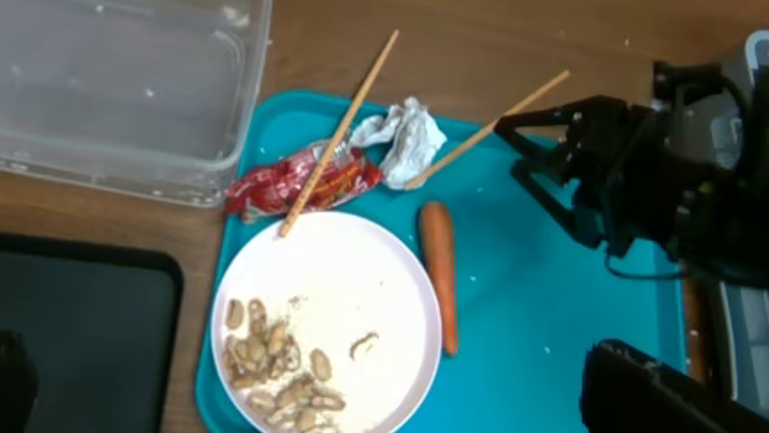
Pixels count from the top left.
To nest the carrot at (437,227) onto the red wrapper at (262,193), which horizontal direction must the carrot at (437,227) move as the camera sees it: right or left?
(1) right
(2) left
(2) left
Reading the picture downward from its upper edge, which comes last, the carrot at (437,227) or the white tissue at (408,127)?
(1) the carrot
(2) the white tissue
(1) the carrot
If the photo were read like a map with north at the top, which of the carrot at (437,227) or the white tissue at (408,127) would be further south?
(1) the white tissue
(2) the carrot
(2) the carrot
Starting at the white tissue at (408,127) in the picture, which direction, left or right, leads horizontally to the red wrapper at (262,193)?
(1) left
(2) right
(1) left
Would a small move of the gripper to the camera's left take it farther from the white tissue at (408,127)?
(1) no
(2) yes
(2) yes
